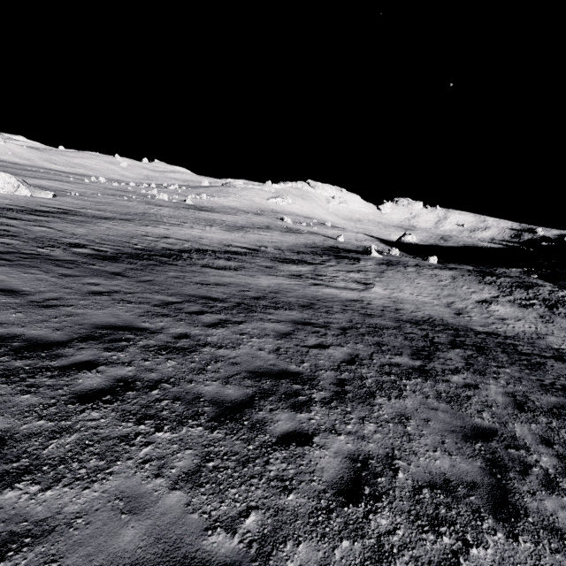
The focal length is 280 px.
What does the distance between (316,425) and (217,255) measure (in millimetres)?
18165

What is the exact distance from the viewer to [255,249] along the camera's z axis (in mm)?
27688

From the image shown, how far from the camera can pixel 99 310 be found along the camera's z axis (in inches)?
311

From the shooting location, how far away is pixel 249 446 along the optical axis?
4121mm

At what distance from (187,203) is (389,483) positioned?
7041cm

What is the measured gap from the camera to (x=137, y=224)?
28984 millimetres

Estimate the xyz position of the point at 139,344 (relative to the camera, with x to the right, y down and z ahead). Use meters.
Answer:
(-3.28, 1.40, 6.46)

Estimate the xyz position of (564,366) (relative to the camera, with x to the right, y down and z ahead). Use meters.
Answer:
(10.98, 3.26, 11.03)

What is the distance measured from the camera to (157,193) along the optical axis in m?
77.4

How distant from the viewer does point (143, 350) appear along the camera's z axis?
622 centimetres

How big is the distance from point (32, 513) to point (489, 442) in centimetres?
690

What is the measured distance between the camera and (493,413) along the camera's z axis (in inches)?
254

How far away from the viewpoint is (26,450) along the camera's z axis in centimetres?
338

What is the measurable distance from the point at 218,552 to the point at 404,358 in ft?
24.4

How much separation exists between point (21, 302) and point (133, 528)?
7309mm

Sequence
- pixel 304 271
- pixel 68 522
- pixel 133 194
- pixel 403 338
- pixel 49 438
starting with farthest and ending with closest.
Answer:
pixel 133 194 > pixel 304 271 > pixel 403 338 > pixel 49 438 > pixel 68 522

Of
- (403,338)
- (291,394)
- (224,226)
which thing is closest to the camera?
(291,394)

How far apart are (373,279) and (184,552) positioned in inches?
868

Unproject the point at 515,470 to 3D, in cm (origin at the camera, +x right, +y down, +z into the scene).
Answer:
(386, 313, 471)

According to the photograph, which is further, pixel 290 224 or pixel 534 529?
pixel 290 224

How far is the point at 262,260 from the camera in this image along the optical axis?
909 inches

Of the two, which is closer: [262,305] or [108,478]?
[108,478]

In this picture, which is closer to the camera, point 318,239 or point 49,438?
point 49,438
